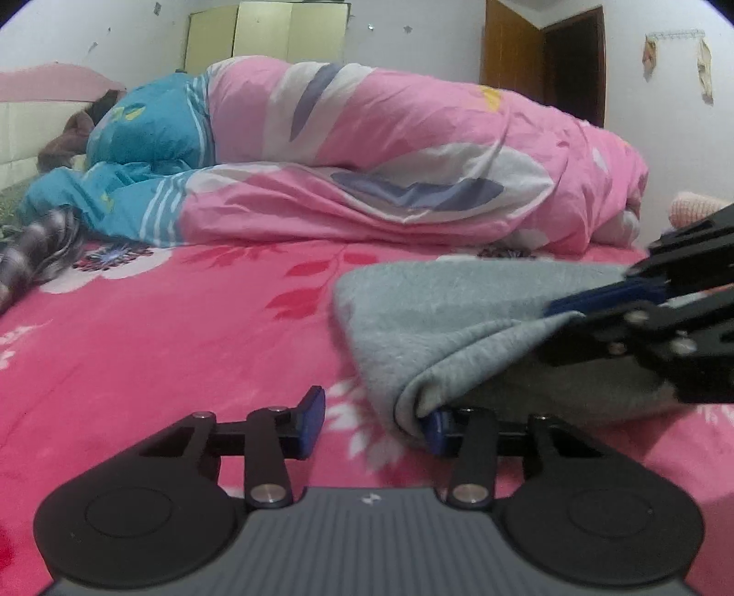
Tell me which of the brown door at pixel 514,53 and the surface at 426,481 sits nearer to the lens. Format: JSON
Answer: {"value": "surface at 426,481"}
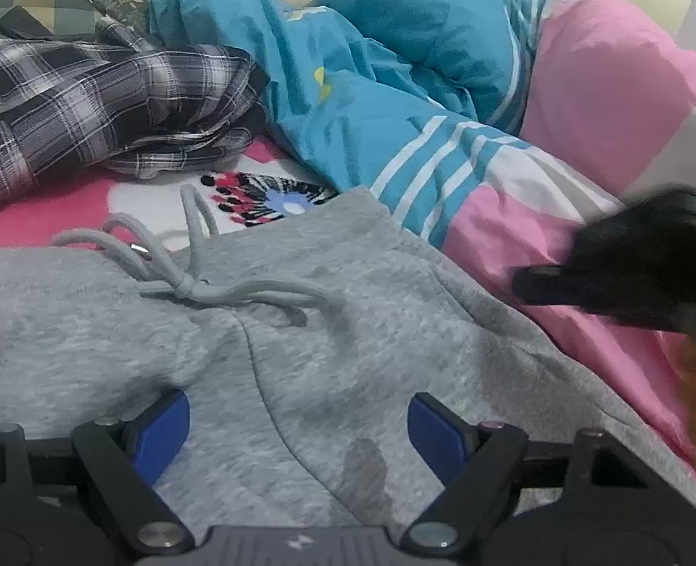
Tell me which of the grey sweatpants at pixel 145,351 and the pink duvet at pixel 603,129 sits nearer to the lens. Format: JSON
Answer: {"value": "grey sweatpants"}
